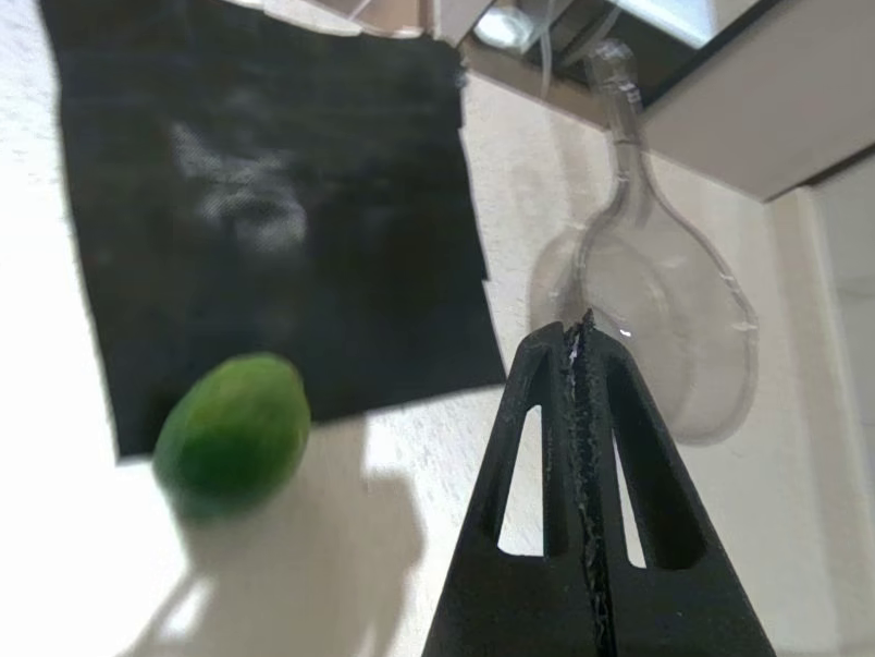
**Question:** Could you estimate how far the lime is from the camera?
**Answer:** ~31.6 centimetres

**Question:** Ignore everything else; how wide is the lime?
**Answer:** ~7.8 centimetres

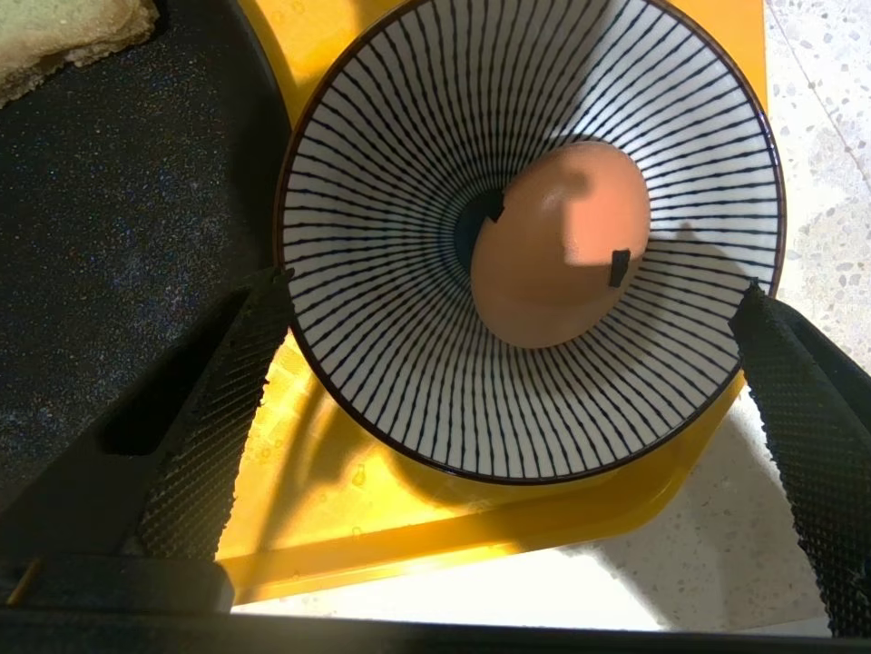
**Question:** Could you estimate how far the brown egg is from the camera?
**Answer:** ~14.4 centimetres

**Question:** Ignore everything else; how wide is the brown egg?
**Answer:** ~3.7 centimetres

